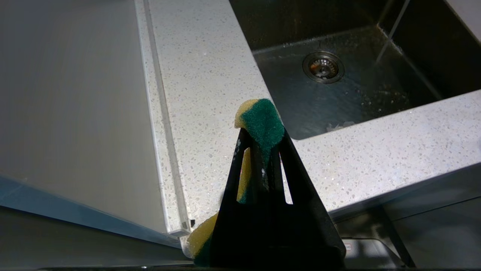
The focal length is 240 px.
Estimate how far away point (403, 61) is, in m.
0.70
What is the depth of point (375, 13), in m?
0.73
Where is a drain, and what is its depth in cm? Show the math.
Pixel: (323, 67)
Endpoints: (302, 62), (343, 71)
Size in pixels = sqrt((343 - 302)^2 + (71 - 62)^2) = 42 px
Real size: about 12.1 cm
Depth = focal length * real size / size in pixels = 240 * 12.1 / 42 = 69.1 cm
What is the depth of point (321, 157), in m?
0.34
